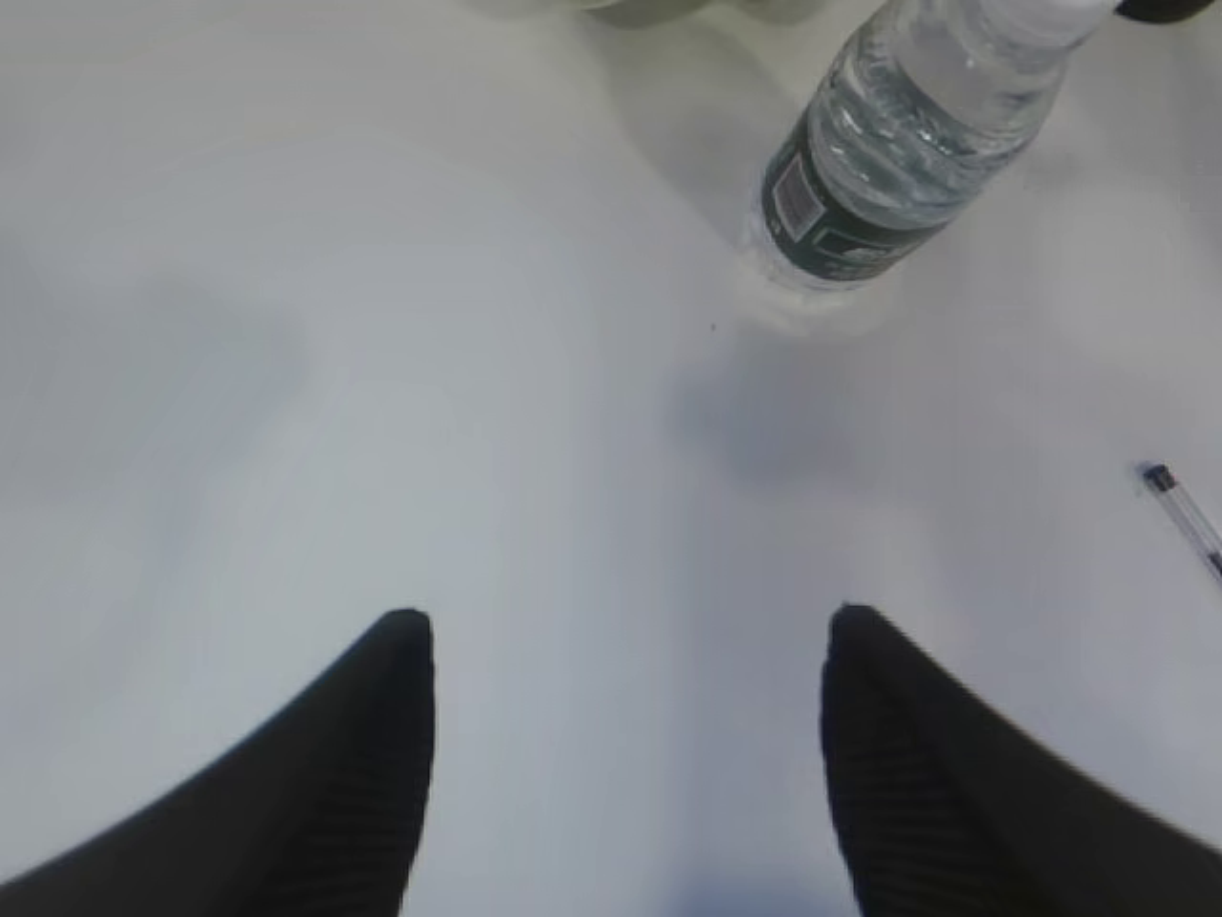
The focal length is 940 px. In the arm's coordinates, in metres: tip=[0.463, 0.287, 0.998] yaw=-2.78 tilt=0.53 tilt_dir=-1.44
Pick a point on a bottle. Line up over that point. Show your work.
Bottle: at (900, 144)
Where the gripper would land: (537, 606)
Gap right in the image ≈ 0.092 m
Gap up in the image ≈ 0.131 m
Image right, in the arm's axes = (cos(yaw), sin(yaw)) = (cos(-2.78), sin(-2.78)) = (-0.935, -0.354)
Image up, in the arm's axes = (-sin(yaw), cos(yaw)) = (0.354, -0.935)
Move = gap right × image right + gap up × image up = 0.092 × (-0.935, -0.354) + 0.131 × (0.354, -0.935) = (-0.040, -0.155) m
Target = tip + move = (0.463, 0.287) + (-0.040, -0.155) = (0.423, 0.132) m
Length of the move = √((-0.040)² + (-0.155)²) = 0.160 m
Lined up before moving (within 0.02 m)? 0.160 ≥ 0.02, so no
